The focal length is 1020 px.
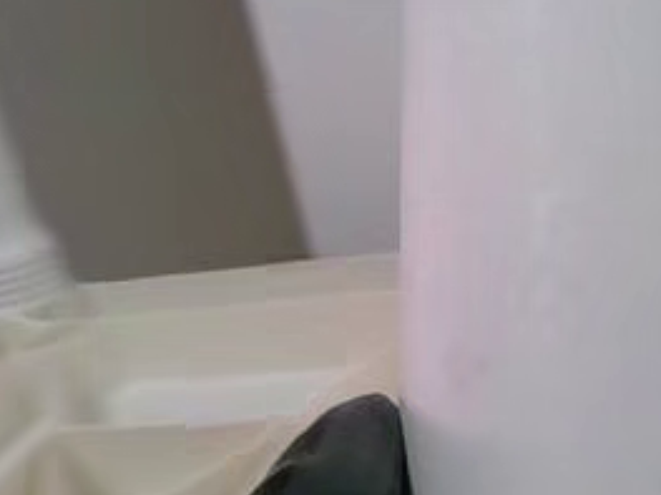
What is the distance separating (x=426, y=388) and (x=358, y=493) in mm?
14

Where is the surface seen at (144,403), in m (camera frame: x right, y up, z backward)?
(-0.081, -0.070, -0.465)

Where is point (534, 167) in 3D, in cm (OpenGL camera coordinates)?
(1.6, 0.6, -8.1)

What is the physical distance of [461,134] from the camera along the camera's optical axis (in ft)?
0.28

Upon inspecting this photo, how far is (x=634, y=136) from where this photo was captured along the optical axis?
0.08 meters

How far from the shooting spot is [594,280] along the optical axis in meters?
0.08

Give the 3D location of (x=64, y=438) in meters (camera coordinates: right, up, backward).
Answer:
(-0.099, -0.073, -0.397)

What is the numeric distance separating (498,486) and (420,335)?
1.6 cm

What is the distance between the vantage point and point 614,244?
0.08 meters

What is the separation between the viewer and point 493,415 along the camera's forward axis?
0.253 ft

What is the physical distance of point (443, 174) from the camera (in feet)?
0.28

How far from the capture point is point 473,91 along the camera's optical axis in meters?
0.09

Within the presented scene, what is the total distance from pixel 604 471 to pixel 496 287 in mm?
17

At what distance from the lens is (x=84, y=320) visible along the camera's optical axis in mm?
514

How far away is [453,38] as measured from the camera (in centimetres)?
8.9
